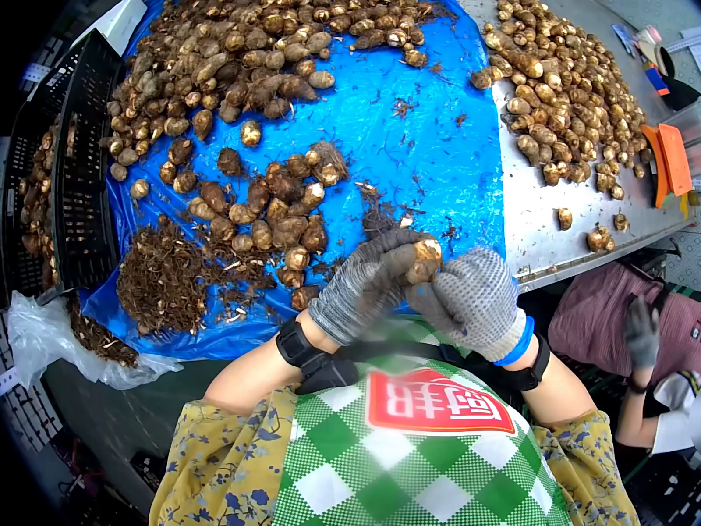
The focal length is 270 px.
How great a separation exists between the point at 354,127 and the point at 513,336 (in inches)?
15.65

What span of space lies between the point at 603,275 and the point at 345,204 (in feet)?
3.019

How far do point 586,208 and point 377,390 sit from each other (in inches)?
24.42

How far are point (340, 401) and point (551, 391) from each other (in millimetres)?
228

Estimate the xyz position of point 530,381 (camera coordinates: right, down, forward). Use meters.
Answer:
(0.188, 0.128, 0.218)

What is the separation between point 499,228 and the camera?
440mm

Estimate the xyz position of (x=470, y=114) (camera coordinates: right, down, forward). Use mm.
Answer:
(220, -285, 415)

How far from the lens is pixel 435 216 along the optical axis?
44.2 centimetres

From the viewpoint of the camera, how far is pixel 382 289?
0.271 m

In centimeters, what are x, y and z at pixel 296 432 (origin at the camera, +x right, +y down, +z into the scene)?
(-4.5, 12.8, 17.2)

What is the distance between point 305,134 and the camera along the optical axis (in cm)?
42.4

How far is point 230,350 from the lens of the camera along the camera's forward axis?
0.444 m

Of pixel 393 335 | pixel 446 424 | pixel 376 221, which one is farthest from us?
pixel 376 221

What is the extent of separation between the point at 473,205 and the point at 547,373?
12.55 inches

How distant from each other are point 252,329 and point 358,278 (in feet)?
0.990

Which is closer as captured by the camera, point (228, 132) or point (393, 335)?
point (393, 335)

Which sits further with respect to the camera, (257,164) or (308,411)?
(257,164)

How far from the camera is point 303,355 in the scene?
10.10 inches

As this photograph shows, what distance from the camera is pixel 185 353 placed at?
431 millimetres

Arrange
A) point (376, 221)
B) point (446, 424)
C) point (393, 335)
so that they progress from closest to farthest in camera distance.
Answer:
point (446, 424), point (393, 335), point (376, 221)

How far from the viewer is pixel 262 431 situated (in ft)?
0.589

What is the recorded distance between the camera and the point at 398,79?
409 millimetres

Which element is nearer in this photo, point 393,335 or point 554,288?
point 393,335
